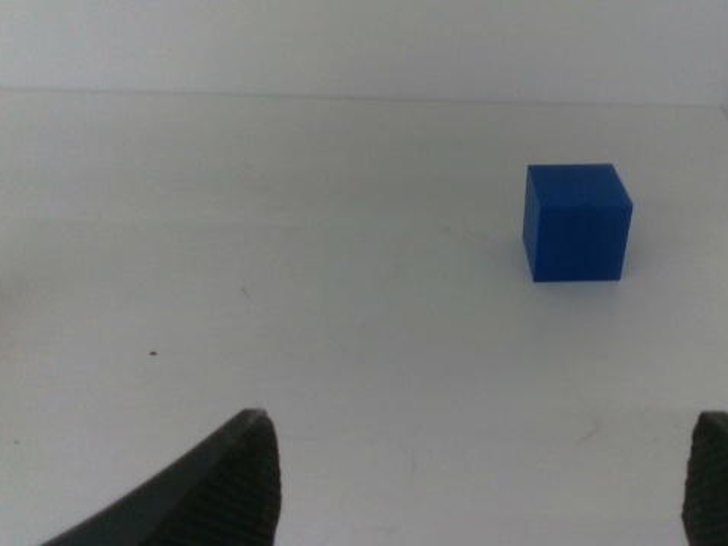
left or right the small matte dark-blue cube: right
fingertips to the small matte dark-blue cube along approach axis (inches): 10.4
